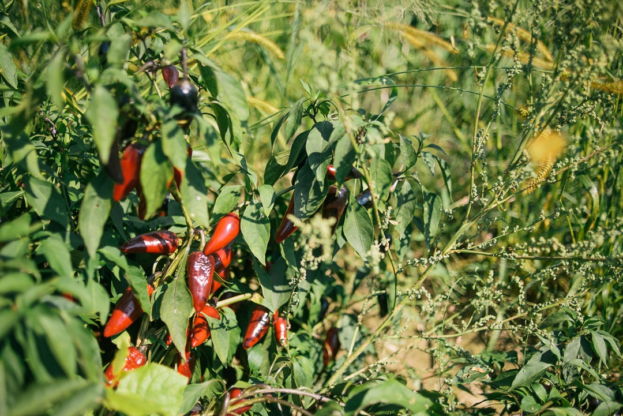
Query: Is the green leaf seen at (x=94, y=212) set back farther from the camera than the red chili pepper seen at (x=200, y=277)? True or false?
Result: False
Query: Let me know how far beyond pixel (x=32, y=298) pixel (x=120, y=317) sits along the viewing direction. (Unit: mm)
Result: Approximately 192 mm
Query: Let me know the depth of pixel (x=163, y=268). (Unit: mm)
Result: Approximately 664 mm
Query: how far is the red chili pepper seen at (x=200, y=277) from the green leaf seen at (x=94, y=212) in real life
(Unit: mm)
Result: Approximately 157 mm
